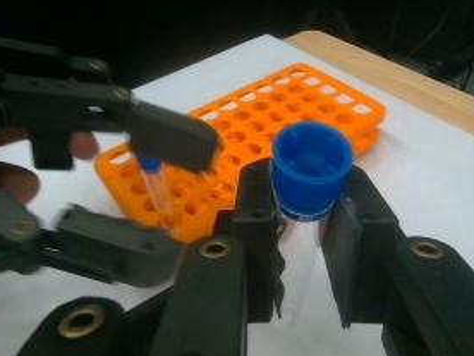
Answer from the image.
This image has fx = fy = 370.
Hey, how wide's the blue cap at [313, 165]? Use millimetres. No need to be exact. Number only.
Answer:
16
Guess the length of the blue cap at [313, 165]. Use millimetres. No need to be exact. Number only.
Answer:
23
